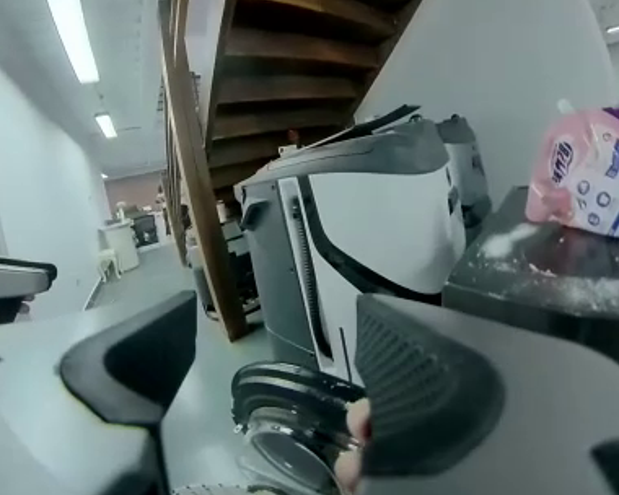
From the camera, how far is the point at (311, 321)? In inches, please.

29.4

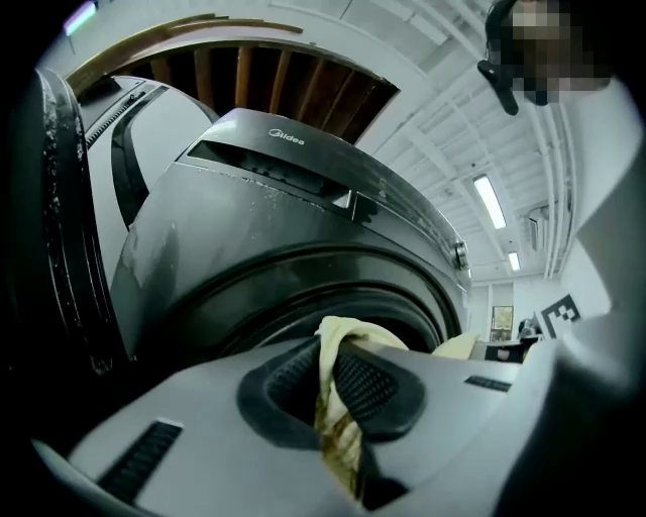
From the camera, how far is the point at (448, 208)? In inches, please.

81.6

